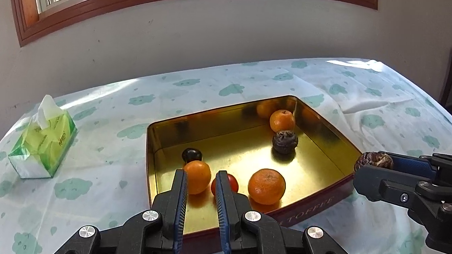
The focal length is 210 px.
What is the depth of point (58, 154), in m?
0.293
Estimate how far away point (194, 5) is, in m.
0.585
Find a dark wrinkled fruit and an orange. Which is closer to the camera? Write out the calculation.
Dark wrinkled fruit: at (284, 140), depth: about 26.5 cm
Orange: at (267, 183), depth: about 20.0 cm
Depths: 20.0 < 26.5
Closer: orange
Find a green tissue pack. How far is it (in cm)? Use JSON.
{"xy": [40, 148], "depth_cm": 25.9}
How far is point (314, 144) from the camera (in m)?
0.279
